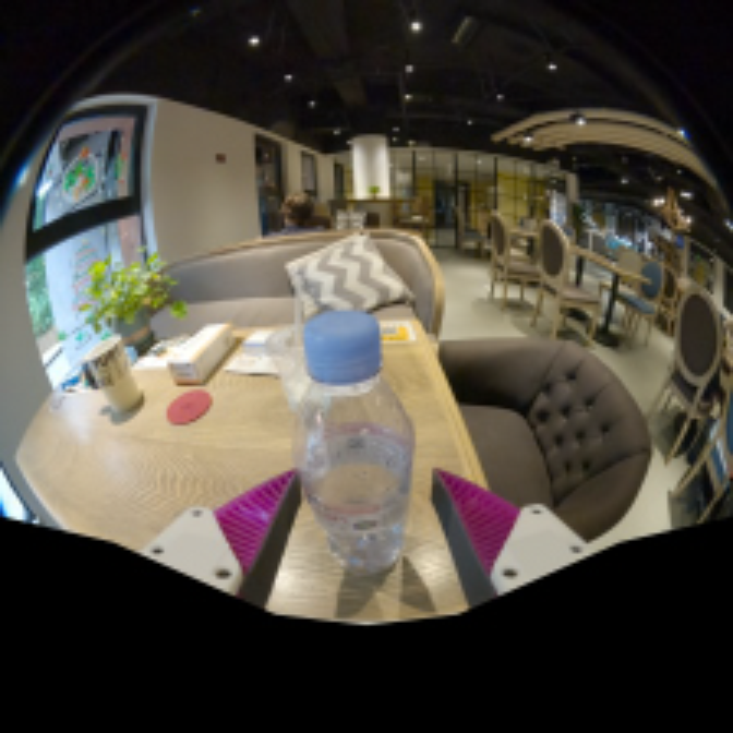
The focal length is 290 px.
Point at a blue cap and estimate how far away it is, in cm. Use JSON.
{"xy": [345, 345], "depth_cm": 10.0}
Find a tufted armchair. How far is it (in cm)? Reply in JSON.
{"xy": [564, 410], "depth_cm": 57.2}
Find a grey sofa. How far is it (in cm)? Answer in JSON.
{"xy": [279, 276], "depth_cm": 149.6}
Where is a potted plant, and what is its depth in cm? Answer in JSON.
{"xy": [132, 302], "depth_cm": 54.7}
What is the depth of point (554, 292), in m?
1.86
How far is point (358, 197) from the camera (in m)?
4.47
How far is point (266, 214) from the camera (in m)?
3.70
